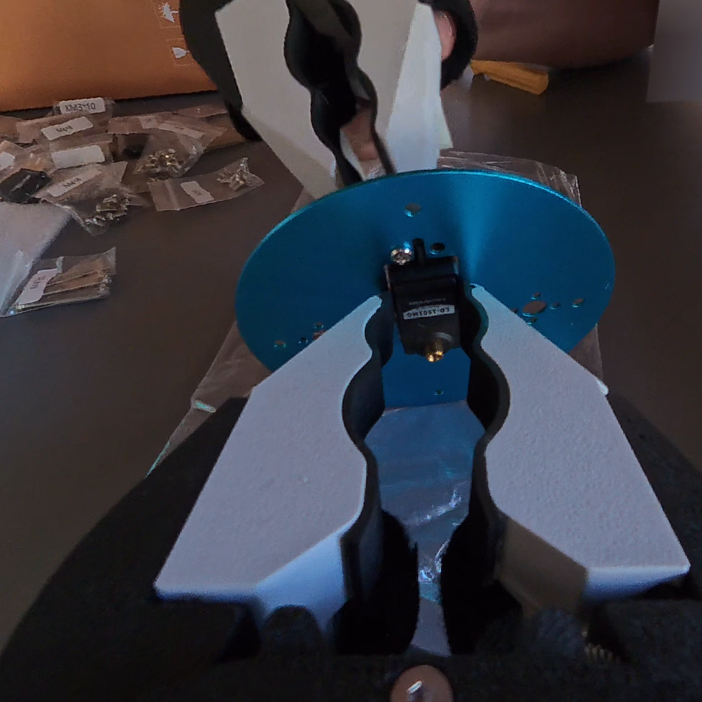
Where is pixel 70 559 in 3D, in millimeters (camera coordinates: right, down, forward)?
(-35, 27, 74)

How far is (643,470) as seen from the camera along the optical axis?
0.242 ft

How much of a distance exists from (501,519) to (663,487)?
26 mm

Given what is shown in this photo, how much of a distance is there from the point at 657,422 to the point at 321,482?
0.177 metres

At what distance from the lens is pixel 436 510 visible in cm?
18.7

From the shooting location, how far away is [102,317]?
0.893 ft

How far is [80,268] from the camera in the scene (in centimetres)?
29.4

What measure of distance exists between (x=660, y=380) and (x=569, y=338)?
84 mm

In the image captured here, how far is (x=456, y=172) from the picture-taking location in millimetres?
117

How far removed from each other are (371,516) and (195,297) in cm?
22.3

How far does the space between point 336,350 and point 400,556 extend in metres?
0.102

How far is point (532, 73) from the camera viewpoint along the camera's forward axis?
1.259 ft

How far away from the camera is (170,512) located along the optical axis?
78 mm

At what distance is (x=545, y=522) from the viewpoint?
6.8cm

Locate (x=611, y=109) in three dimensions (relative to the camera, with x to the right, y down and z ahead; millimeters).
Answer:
(203, -187, 366)

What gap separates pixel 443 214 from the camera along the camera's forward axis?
12.5 cm

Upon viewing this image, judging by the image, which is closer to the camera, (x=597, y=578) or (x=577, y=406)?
(x=597, y=578)

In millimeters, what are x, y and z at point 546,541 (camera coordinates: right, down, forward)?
(26, 26, 66)

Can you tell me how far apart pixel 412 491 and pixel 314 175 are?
4.60 inches
